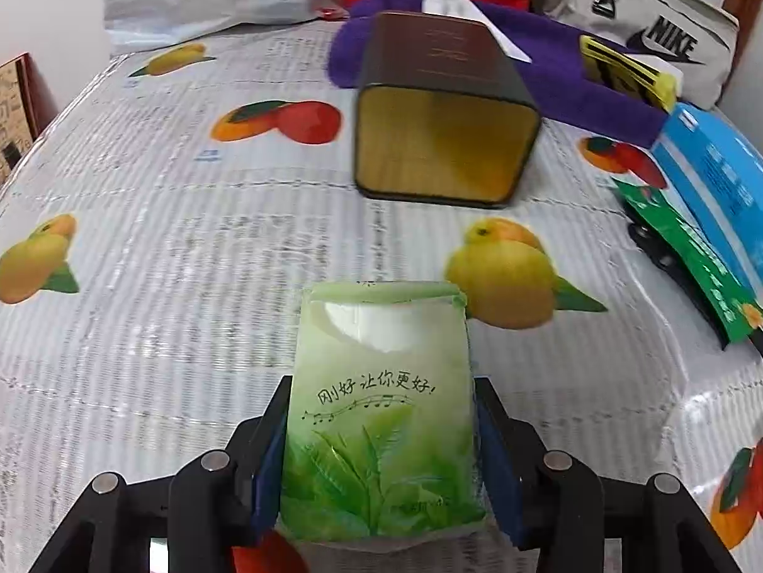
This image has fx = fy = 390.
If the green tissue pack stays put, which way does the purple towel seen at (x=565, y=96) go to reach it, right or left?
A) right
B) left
B)

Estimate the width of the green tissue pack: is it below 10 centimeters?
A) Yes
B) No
A)

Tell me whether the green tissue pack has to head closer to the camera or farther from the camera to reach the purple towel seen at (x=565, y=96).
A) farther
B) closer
A)

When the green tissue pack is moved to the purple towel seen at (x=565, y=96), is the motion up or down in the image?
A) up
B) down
A)

